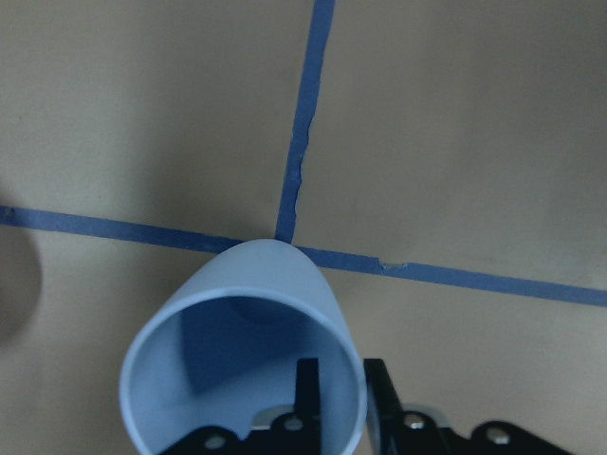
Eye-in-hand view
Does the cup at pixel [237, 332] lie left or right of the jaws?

left

